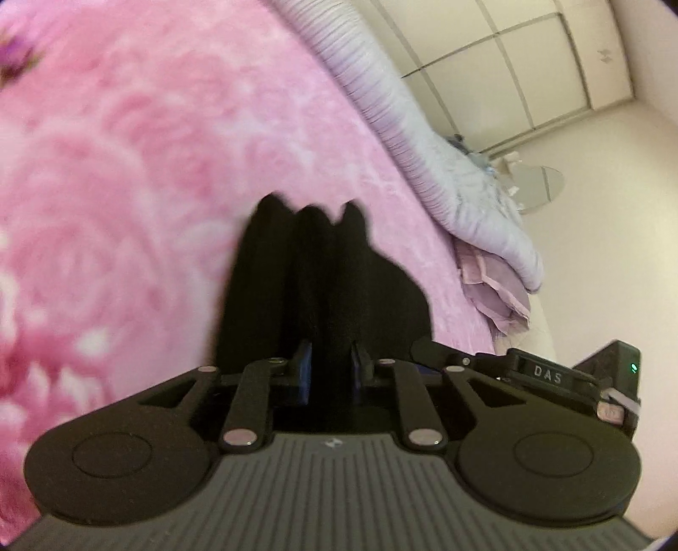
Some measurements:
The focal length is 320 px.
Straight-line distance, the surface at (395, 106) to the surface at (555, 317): 124.8 centimeters.
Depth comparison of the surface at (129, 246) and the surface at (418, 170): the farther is the surface at (418, 170).
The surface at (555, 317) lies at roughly 123.5 centimeters from the camera.
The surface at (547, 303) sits 130.0 centimeters from the camera.
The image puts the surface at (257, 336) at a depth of 16.6 centimeters.
